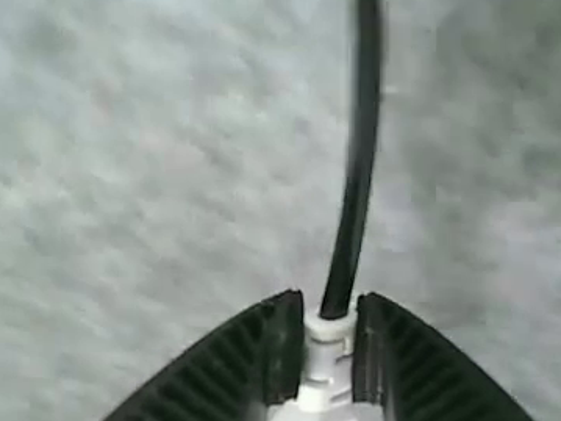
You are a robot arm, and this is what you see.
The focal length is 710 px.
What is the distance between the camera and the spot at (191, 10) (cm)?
14.1 centimeters
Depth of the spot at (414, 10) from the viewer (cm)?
13.2 centimeters
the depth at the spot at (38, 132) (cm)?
16.2 centimeters
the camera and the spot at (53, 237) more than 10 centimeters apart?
yep
